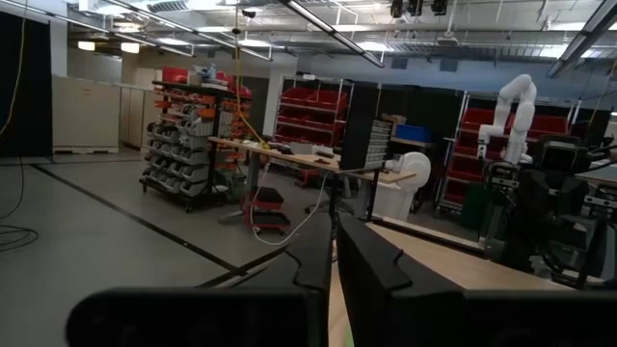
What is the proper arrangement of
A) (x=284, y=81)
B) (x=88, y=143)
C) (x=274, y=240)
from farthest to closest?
1. (x=284, y=81)
2. (x=88, y=143)
3. (x=274, y=240)

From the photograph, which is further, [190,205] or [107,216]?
[190,205]

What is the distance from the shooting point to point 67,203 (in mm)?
2579

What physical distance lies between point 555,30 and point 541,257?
3678 millimetres

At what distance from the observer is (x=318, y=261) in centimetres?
7.0

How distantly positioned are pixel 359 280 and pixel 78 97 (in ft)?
15.183

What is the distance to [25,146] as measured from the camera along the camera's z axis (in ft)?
10.780

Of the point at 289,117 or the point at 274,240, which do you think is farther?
the point at 289,117

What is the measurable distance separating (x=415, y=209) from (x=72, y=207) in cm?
343.1

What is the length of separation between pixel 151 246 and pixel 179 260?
11.15 inches

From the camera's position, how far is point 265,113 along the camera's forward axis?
4734 mm

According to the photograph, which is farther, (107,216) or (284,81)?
(284,81)

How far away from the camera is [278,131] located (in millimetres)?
4600

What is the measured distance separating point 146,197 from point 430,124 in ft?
10.405

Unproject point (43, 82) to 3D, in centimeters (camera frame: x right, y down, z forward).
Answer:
(-286.1, -100.8, 331.1)

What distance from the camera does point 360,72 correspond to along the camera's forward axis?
452.6 cm

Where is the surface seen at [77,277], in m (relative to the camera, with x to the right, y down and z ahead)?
(-1.281, 0.553, 1.696)

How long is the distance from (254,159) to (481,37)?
305.4cm

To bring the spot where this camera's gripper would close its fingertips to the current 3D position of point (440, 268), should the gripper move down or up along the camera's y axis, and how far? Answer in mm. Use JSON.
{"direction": "down", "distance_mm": 143}

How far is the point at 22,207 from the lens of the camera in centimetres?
237.8

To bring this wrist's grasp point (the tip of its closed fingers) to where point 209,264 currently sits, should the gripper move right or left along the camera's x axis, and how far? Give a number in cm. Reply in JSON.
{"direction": "left", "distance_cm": 67.0}

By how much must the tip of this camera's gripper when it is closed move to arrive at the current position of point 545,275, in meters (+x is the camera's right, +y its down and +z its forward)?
(0.477, 0.186, 0.532)

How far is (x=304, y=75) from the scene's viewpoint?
14.902 feet

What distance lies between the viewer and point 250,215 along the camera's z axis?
103.60 inches

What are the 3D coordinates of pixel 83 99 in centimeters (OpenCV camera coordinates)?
(-272.4, -91.9, 370.1)

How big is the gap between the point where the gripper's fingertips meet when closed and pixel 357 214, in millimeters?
2668

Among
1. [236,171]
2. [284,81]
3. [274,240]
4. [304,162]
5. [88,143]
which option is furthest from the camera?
[284,81]
